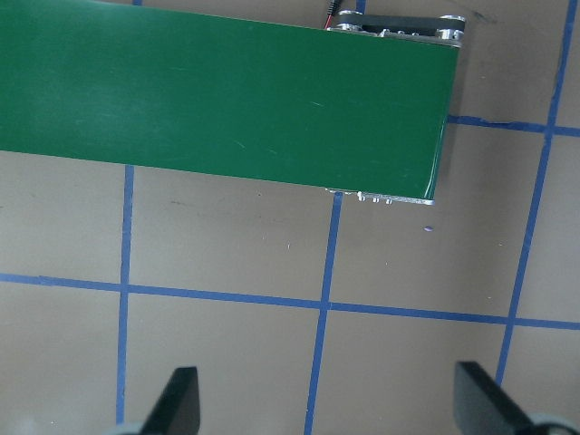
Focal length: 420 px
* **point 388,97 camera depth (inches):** 16
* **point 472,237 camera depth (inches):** 20
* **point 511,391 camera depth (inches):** 22
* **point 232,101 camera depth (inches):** 16
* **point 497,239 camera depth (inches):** 20
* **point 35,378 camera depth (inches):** 21
